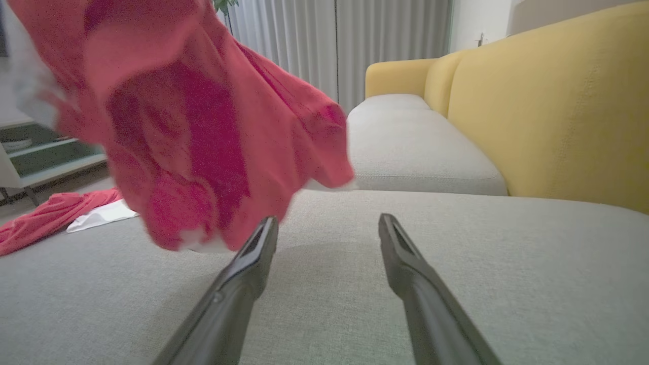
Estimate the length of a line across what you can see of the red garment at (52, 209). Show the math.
Actual size: about 4.9 cm
Endpoints: (47, 200), (61, 227)
Apparent size = sqrt((61 - 47)^2 + (227 - 200)^2) = 30 px
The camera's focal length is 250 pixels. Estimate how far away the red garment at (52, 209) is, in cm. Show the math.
Distance = focal length * actual size / apparent size = 250 * 4.9 / 30 = 40.8 cm
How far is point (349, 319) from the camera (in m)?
0.212
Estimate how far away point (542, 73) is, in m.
0.521
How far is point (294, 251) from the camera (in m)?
0.294
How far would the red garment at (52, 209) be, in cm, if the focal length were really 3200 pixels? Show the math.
Distance = focal length * actual size / apparent size = 3200 * 4.9 / 30 = 522.7 cm
